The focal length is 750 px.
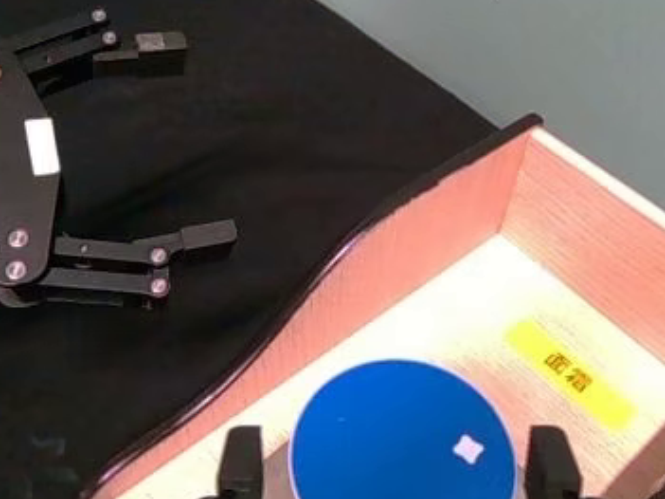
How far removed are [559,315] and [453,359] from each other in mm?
45

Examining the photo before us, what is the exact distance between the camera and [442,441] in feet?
0.522

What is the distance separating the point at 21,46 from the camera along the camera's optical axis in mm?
253

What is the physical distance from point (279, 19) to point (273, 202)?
0.188 metres

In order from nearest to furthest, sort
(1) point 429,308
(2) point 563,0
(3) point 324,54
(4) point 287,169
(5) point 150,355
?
1. (1) point 429,308
2. (5) point 150,355
3. (2) point 563,0
4. (4) point 287,169
5. (3) point 324,54

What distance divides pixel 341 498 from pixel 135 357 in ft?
0.715

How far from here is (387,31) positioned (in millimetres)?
527

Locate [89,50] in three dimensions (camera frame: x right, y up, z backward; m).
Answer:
(-0.085, 0.070, -0.262)

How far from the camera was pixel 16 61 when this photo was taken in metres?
0.249

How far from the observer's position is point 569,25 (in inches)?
15.90

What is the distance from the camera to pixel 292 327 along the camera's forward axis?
0.762 feet

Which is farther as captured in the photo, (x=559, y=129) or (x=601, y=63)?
(x=559, y=129)

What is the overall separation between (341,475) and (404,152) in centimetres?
32.1

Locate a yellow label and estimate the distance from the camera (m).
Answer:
[573, 372], 0.257 m

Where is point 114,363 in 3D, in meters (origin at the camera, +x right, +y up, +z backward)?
(-0.100, -0.052, -0.348)

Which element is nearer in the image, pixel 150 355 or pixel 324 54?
pixel 150 355

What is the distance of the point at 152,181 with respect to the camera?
427mm

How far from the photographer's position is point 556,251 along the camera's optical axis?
27.7 centimetres
